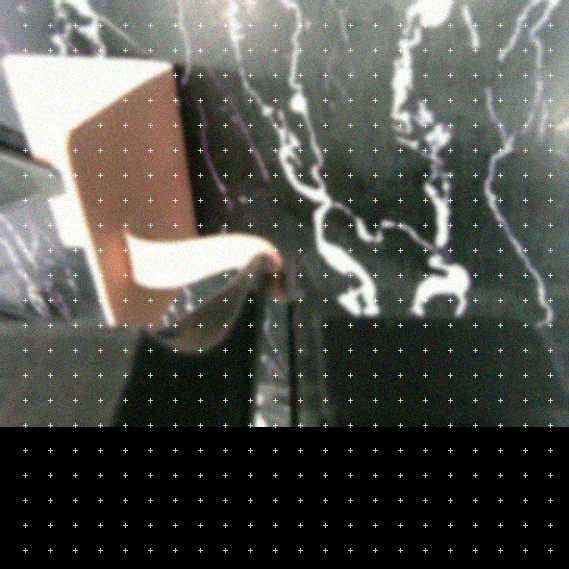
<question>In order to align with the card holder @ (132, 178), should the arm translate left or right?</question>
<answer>Left.</answer>
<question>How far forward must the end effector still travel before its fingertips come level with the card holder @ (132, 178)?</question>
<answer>1.1 inches.</answer>
